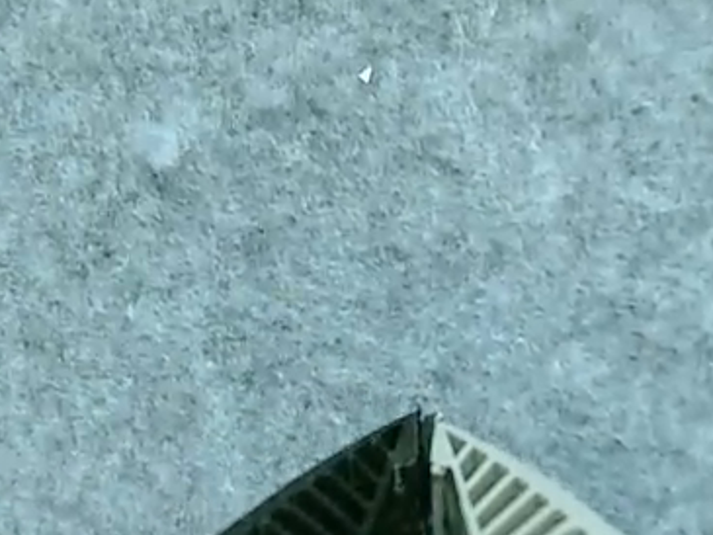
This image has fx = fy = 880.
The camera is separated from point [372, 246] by 13.3 centimetres.
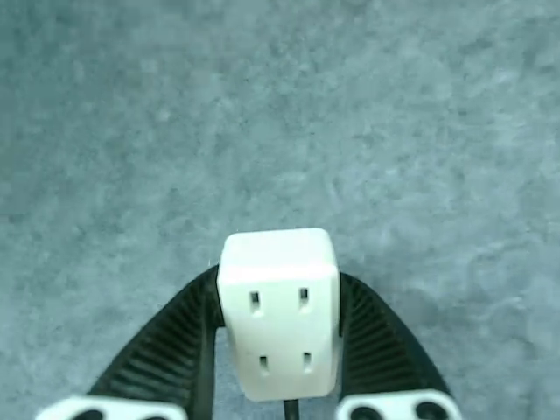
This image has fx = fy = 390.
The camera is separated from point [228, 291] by 10.5 centimetres.
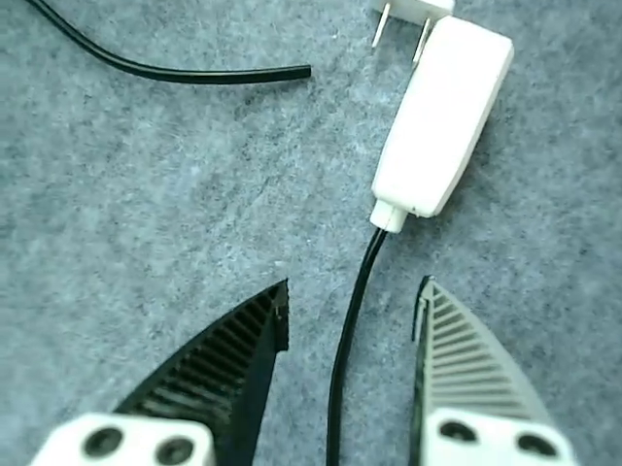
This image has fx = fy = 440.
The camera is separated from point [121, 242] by 14.9 centimetres.
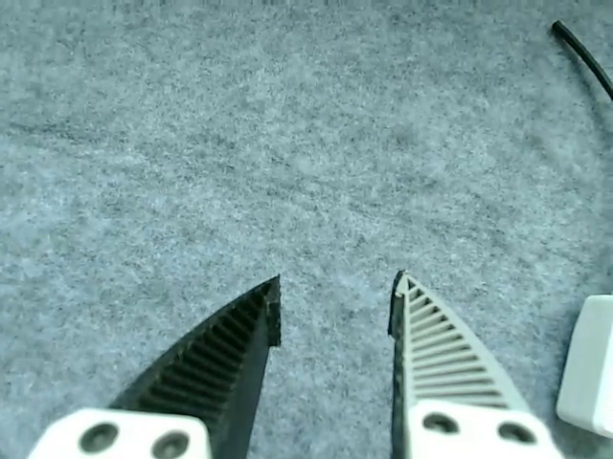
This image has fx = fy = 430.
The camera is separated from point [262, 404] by 15.8 centimetres.
